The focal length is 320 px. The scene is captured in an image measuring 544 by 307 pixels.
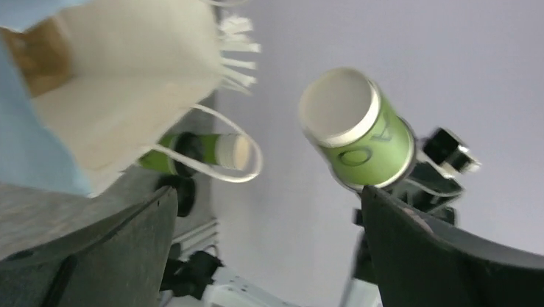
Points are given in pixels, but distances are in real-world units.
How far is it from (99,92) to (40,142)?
8.36 inches

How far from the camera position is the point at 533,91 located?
0.73 metres

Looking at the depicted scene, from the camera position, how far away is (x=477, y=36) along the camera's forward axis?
75.6 centimetres

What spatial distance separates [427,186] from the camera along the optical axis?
0.34 meters

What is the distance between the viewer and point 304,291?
0.92 m

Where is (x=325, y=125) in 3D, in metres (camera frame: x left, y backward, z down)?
(-0.041, -0.243, -0.021)

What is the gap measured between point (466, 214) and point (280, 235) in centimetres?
48.9

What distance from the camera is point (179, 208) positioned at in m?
0.68

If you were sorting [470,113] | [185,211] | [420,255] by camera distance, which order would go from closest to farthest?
[420,255], [185,211], [470,113]

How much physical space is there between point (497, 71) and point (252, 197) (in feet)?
2.33

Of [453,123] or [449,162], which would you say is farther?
[453,123]

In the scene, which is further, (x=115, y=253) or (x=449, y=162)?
(x=449, y=162)

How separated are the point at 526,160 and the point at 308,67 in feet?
1.89

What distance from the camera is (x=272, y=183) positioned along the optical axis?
3.067 feet

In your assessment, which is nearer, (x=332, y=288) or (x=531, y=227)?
(x=531, y=227)

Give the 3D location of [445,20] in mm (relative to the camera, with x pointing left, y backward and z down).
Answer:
(-429, -776, -328)

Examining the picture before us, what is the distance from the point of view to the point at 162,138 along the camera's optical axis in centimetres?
59.5

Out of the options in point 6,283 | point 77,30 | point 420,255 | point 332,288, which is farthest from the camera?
point 332,288

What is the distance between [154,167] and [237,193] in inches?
15.17

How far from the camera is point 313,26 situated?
0.88 m

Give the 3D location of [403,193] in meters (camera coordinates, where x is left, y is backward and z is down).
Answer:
(-0.136, -0.329, 0.042)

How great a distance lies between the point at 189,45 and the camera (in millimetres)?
369

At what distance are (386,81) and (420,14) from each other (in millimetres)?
184
